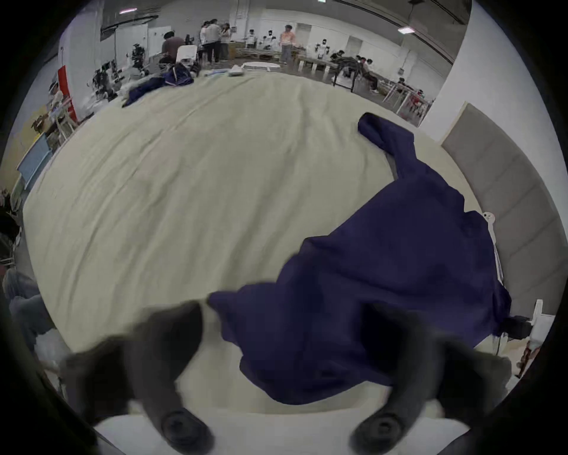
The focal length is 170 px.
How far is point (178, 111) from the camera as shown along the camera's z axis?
27.7cm

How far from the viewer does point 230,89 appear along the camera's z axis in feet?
1.245

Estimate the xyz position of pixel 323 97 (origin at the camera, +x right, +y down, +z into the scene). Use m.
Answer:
(0.133, -0.448, 0.454)

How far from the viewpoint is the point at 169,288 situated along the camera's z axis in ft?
0.425

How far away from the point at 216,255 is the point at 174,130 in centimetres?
26.5

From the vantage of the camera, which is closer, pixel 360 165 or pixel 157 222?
pixel 157 222

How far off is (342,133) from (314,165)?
15.9cm

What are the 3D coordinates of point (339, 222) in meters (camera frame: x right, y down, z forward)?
(0.066, -0.007, 0.194)

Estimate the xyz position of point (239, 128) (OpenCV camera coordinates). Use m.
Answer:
(-0.080, -0.176, 0.258)

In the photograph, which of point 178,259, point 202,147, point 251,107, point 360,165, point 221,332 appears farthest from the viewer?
point 251,107

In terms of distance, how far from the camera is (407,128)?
55.2 cm

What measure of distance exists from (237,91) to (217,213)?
1.396 feet

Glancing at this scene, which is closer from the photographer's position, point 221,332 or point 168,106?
point 221,332

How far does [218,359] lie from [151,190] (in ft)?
0.698

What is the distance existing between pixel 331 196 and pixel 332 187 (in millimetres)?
17

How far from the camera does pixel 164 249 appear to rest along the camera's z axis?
0.146 metres

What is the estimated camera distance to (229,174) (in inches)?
7.98

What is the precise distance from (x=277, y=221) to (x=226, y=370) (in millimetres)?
157

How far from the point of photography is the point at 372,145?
0.319 meters

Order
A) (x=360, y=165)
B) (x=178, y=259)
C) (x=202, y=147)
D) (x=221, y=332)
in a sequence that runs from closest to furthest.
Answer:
(x=221, y=332) → (x=178, y=259) → (x=202, y=147) → (x=360, y=165)

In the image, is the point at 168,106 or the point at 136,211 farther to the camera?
the point at 168,106

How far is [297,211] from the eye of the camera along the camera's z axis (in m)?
0.192

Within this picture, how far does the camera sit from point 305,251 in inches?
6.66
